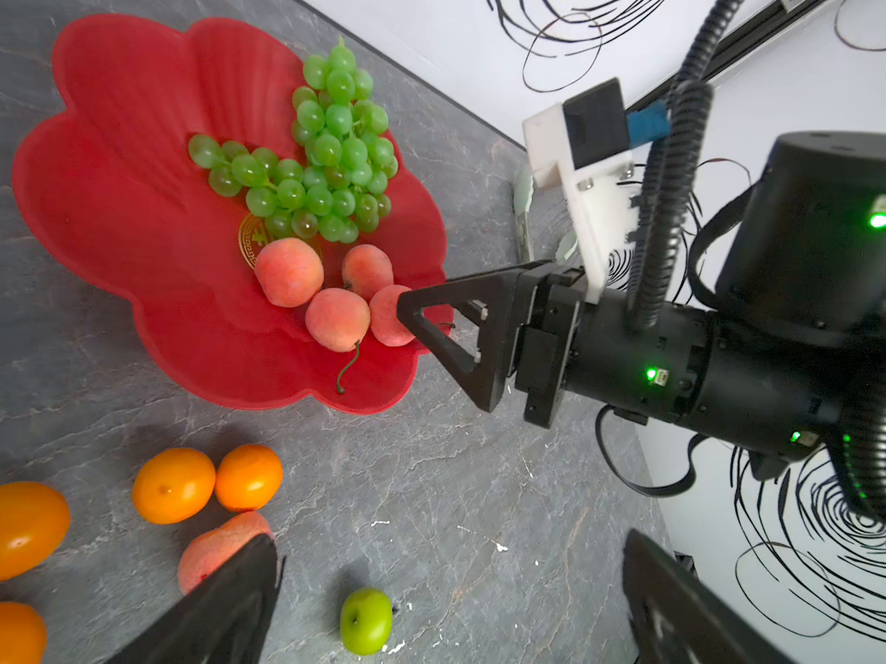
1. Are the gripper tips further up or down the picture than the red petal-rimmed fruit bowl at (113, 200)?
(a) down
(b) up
a
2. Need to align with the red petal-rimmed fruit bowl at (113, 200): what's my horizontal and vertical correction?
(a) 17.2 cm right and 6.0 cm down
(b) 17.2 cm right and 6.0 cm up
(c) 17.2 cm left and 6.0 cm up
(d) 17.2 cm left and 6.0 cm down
c
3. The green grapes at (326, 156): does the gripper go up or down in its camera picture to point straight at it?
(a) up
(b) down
a
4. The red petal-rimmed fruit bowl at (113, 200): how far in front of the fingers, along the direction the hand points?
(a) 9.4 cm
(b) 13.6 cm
b
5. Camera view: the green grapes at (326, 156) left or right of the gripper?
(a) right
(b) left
b
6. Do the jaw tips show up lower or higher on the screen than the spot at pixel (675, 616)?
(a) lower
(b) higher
b
